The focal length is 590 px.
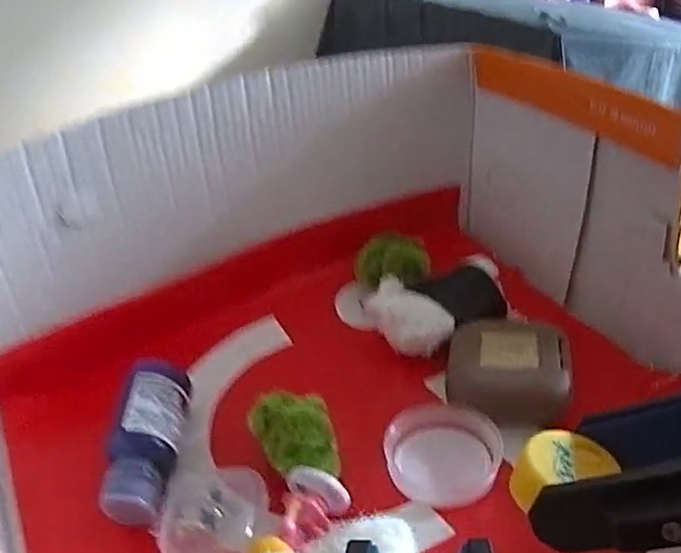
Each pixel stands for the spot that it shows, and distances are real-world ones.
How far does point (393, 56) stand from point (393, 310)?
118 millimetres

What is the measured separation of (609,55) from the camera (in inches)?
32.51

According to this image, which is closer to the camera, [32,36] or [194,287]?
[194,287]

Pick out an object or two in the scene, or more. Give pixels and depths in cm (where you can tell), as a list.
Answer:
- tin (550, 464)
- open white cardboard box (187, 156): 23.6 cm

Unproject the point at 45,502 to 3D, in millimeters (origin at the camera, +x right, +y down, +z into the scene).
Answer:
(-115, 78, 190)

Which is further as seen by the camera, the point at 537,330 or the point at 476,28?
the point at 476,28

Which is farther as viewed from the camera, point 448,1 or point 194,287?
point 448,1

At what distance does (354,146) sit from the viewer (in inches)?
10.71

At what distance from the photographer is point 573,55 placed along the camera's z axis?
78.7 centimetres

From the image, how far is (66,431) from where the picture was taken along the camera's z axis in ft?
0.718

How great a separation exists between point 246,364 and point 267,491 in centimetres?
7.2

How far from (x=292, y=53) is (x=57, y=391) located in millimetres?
1184

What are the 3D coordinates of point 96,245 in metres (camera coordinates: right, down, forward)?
(-0.101, -0.017, 0.230)

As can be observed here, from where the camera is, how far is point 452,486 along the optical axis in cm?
18.5

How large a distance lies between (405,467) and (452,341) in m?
0.056

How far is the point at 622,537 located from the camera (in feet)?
0.355

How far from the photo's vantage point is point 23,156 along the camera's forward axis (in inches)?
7.88

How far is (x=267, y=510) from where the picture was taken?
17.5cm
